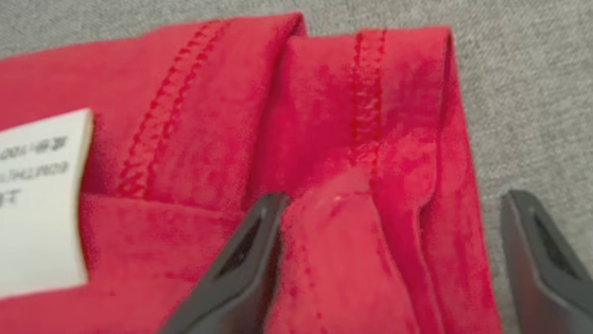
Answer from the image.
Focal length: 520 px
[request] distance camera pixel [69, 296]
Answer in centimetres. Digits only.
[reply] 9.2
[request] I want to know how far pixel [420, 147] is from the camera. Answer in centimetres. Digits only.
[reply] 9.6
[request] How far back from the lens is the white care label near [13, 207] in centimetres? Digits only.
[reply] 9.4
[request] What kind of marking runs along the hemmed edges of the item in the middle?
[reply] Double rows of stitching
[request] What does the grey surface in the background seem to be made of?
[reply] Woven fabric
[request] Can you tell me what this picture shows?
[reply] A close-up of folded red fabric with a white printed label, lying on a grey surface with dark gripper fingers at the bottom and right.
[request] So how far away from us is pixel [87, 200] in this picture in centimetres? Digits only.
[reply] 9.5
